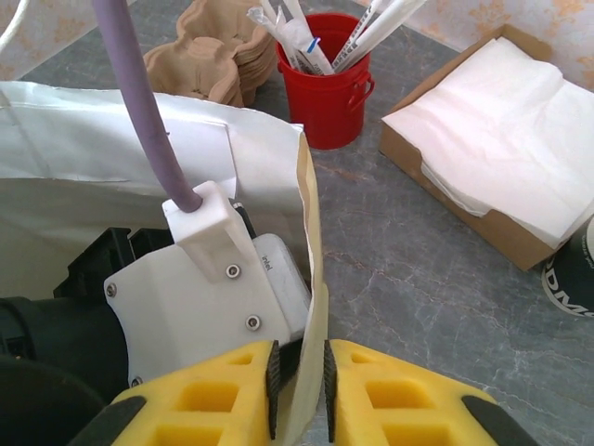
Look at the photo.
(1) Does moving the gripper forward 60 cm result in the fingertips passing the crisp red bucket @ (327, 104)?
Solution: yep
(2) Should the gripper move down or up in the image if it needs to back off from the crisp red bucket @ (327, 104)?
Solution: down
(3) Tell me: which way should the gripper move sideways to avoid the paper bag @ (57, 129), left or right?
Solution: right
